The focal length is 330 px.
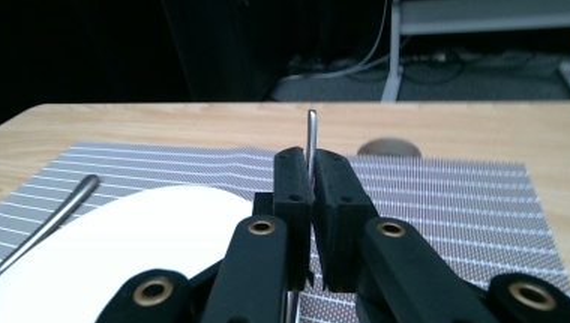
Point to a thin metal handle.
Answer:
[311, 132]

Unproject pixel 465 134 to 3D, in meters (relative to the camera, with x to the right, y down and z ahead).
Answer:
(0.149, -0.022, 0.270)

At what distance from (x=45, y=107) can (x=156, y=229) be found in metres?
0.406

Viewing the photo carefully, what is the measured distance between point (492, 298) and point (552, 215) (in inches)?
7.49

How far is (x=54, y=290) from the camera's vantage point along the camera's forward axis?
209 millimetres

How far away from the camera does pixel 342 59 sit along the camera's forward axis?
1925 millimetres

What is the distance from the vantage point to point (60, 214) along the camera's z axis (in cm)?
27.4

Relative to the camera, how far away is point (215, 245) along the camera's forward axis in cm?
21.6

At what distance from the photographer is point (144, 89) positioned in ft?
4.693

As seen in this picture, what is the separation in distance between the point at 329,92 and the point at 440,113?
1449 mm

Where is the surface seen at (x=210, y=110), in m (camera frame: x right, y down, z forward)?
(-0.089, -0.061, 0.386)

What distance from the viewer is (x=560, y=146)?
241 millimetres

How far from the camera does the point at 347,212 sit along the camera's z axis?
74 millimetres

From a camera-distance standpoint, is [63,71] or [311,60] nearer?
[63,71]

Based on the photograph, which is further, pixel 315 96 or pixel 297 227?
pixel 315 96

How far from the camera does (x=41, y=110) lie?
0.489 metres

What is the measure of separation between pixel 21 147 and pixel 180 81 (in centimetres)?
104.1

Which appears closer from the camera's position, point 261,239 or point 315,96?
point 261,239
